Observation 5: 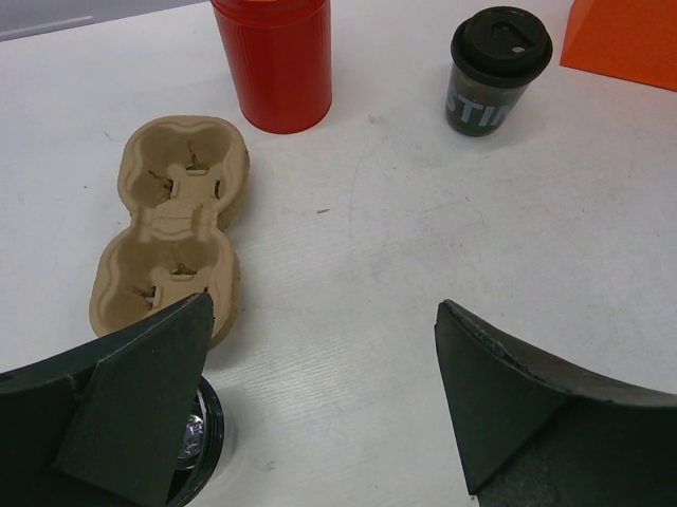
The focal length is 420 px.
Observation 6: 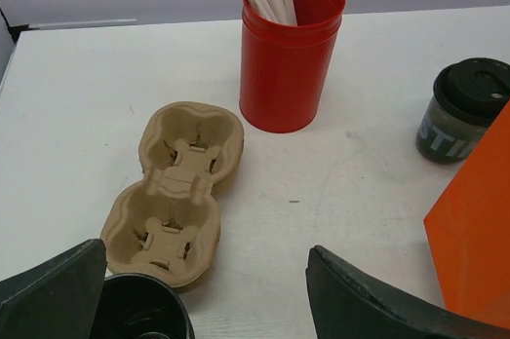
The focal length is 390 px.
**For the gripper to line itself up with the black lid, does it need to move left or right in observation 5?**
right

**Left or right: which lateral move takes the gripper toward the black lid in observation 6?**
right

